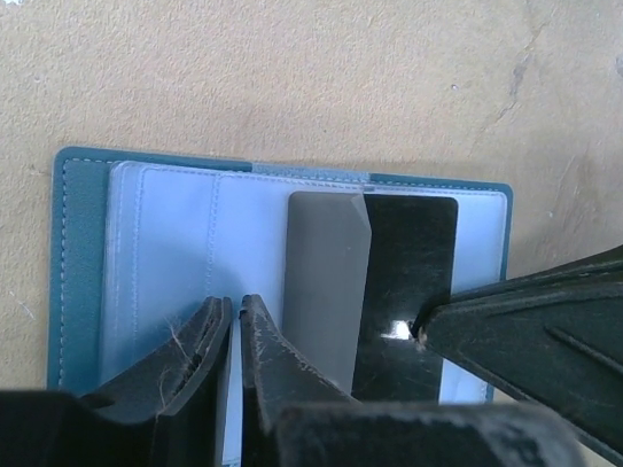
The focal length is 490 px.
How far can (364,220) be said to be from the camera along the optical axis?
16.1cm

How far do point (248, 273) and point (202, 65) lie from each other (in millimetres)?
65

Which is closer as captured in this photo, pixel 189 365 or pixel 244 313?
pixel 189 365

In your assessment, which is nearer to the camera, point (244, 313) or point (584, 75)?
point (244, 313)

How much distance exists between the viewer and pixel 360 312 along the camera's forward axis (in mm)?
164

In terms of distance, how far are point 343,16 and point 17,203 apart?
0.390ft

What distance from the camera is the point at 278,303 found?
0.525 ft

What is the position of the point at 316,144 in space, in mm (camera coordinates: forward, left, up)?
(168, -1, 30)

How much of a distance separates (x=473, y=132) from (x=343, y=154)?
62 millimetres

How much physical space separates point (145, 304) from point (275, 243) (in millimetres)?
44

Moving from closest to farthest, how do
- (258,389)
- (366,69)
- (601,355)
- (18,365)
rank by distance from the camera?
(258,389), (18,365), (601,355), (366,69)

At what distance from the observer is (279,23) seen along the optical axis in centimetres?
15.5

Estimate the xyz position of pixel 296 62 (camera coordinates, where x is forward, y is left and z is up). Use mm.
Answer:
(160, 5, 56)

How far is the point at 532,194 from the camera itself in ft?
0.74

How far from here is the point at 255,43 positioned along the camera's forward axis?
15.2 cm

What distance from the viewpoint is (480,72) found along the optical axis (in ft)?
0.66

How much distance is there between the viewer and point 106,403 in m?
0.07

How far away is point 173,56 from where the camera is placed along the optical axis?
0.14 metres

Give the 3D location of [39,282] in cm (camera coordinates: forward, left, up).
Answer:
(12.9, 7.5, -1.4)

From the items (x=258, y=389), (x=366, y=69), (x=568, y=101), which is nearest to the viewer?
(x=258, y=389)

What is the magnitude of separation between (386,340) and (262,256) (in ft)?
0.17

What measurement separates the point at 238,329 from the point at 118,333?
3.5cm

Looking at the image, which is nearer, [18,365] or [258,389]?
[258,389]
